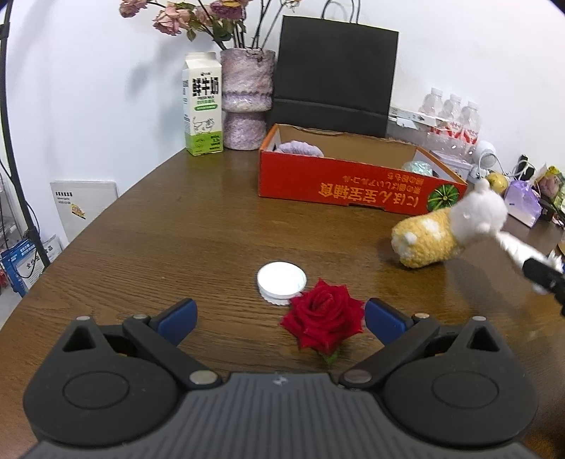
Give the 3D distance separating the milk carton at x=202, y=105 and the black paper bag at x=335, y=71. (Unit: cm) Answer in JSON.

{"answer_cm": 28.7}

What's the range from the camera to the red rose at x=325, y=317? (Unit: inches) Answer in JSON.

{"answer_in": 6.7}

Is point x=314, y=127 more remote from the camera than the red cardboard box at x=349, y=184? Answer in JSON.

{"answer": true}

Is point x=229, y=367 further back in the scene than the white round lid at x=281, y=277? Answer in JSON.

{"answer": false}

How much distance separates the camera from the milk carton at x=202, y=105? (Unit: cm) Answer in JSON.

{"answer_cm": 48.1}

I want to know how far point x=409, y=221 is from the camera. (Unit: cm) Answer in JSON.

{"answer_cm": 24.6}

